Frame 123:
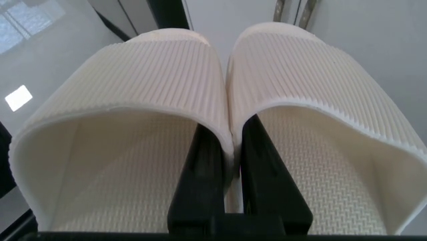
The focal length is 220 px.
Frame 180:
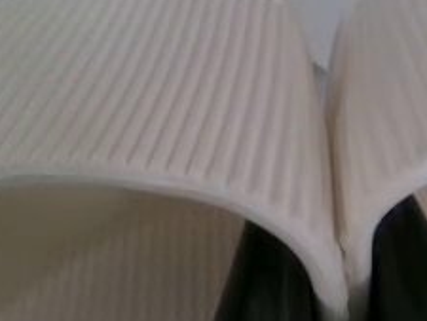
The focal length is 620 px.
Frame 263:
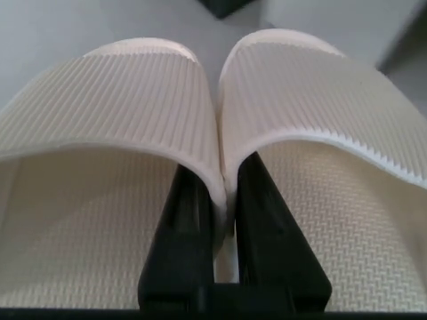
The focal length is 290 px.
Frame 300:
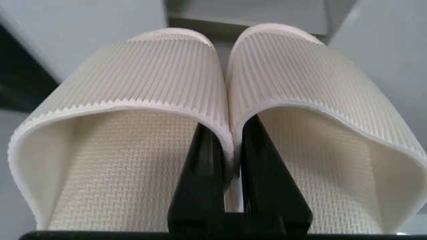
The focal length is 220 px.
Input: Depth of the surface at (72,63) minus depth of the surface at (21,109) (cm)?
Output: -23.3 centimetres
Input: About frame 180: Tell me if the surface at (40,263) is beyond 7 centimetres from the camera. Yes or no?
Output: yes
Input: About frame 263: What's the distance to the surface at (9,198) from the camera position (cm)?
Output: 12.4 centimetres
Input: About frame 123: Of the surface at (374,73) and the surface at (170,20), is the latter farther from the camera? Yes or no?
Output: yes
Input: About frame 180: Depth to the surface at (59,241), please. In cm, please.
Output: 15.8 centimetres
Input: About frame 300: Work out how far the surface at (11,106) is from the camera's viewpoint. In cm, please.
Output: 60.8 centimetres
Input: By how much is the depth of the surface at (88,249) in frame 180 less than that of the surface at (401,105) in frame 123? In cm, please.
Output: 15.6 centimetres
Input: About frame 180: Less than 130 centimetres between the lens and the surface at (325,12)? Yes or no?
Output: yes
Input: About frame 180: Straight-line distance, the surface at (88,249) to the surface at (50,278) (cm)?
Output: 1.1 centimetres
